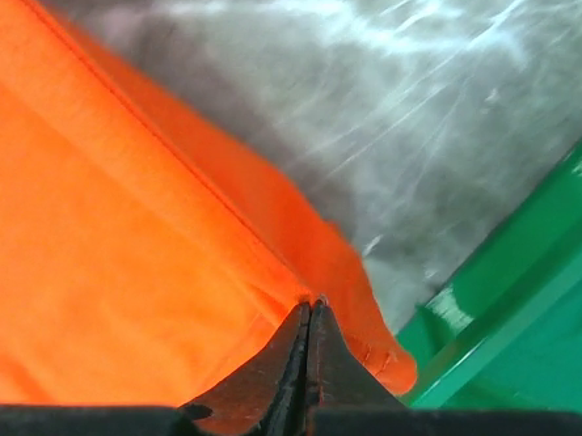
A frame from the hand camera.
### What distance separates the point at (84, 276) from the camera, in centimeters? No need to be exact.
Roughly 23 cm from the viewpoint.

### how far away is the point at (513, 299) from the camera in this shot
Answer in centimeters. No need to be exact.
About 17 cm from the camera.

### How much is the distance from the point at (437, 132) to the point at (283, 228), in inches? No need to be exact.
My estimate is 3 in.

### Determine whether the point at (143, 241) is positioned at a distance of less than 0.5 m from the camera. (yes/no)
yes

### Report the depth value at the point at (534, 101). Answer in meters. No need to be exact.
About 0.20 m.

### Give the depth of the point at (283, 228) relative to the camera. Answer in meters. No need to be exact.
I'd estimate 0.19 m.

